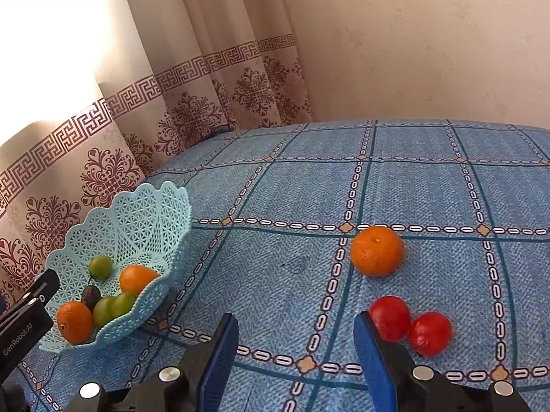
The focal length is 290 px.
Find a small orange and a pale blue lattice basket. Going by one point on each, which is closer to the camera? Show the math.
Small orange: pixel (376, 253), depth ≈ 19.1 cm
Pale blue lattice basket: pixel (143, 228), depth ≈ 30.4 cm
Compare the depths: 19.1 < 30.4
Closer: small orange
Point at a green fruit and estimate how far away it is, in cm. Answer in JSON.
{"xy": [102, 265], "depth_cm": 26.4}
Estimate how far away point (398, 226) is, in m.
0.239
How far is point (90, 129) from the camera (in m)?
0.345
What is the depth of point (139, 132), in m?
0.473
